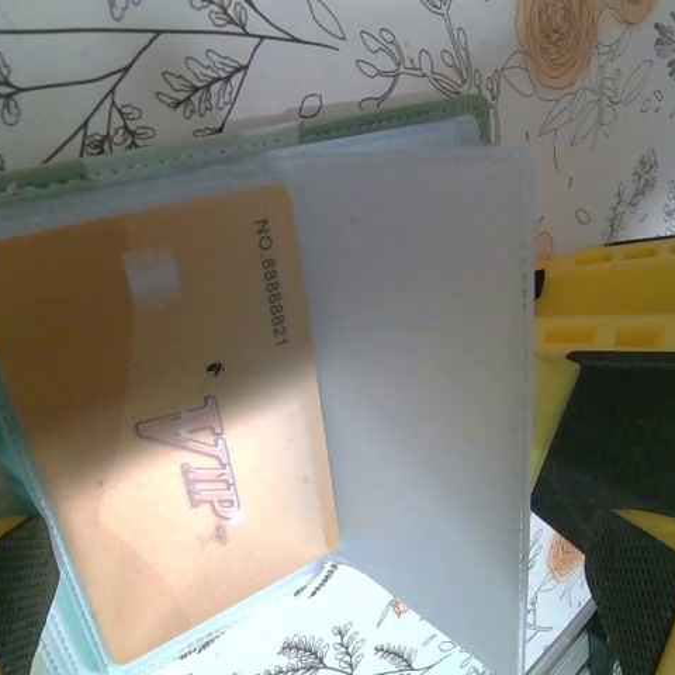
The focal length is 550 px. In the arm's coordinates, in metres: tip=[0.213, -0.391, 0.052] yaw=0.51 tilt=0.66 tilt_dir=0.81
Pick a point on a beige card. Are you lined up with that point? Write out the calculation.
Beige card: pixel (158, 423)
Spot straight below the gripper: (258, 489)
Offset right in the picture ≈ -0.019 m
Offset up in the picture ≈ 0.019 m
Picture right, in the arm's axes = (cos(yaw), sin(yaw)) = (cos(0.51), sin(0.51)) = (0.873, 0.488)
Picture up, in the arm's axes = (-sin(yaw), cos(yaw)) = (-0.488, 0.873)
Move = offset right * picture right + offset up * picture up = -0.019 * (0.873, 0.488) + 0.019 * (-0.488, 0.873) = (-0.026, 0.007) m
Goal = tip + move = (0.213, -0.391) + (-0.026, 0.007) = (0.187, -0.384) m
Length of the move = sqrt((-0.026)^2 + 0.007^2) = 0.027 m
Lined up (within 0.02 m)? 0.027 >= 0.02, so no
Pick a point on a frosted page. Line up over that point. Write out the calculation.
Frosted page: pixel (432, 395)
Spot straight below the gripper: (258, 489)
Offset right in the picture ≈ 0.016 m
Offset up in the picture ≈ 0.024 m
Picture right, in the arm's axes = (cos(yaw), sin(yaw)) = (cos(0.51), sin(0.51)) = (0.873, 0.488)
Picture up, in the arm's axes = (-sin(yaw), cos(yaw)) = (-0.488, 0.873)
Move = offset right * picture right + offset up * picture up = 0.016 * (0.873, 0.488) + 0.024 * (-0.488, 0.873) = (0.002, 0.029) m
Goal = tip + move = (0.213, -0.391) + (0.002, 0.029) = (0.215, -0.362) m
Length of the move = sqrt(0.002^2 + 0.029^2) = 0.029 m
Lined up already (within 0.02 m)? 0.029 >= 0.02, so no
